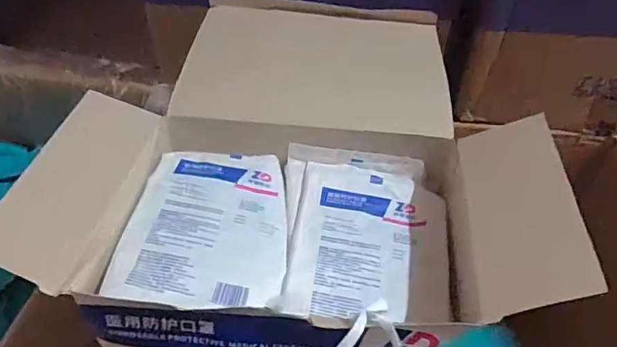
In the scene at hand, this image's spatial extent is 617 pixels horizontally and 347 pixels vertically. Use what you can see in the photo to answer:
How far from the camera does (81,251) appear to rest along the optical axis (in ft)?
1.19

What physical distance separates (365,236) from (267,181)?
0.330 ft

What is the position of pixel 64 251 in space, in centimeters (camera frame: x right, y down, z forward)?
(-17.2, 5.5, 35.3)

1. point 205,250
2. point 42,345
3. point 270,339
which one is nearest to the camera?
point 270,339

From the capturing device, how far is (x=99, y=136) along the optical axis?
1.386 ft

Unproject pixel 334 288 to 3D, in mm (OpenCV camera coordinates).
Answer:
(19, 88, 388)

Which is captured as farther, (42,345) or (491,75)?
(491,75)

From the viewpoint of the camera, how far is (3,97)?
827mm

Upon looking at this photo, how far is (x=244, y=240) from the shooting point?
40.2 centimetres

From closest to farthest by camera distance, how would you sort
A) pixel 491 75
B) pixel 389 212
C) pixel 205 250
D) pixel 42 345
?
1. pixel 205 250
2. pixel 389 212
3. pixel 42 345
4. pixel 491 75

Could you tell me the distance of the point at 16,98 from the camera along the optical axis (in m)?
0.83

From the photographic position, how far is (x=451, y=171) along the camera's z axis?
470mm

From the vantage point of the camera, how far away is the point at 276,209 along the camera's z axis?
0.43 m

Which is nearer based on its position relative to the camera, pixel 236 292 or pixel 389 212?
pixel 236 292

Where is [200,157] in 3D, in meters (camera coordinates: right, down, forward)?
(-0.101, -0.015, 0.471)

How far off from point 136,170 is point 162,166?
0.03m

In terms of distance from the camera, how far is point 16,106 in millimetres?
829

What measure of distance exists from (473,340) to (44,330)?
0.42 metres

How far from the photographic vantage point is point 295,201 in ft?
1.46

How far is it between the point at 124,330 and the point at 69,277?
0.174 ft

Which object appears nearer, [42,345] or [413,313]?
[413,313]

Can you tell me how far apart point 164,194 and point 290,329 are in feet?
0.51

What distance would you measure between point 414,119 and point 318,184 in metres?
0.11
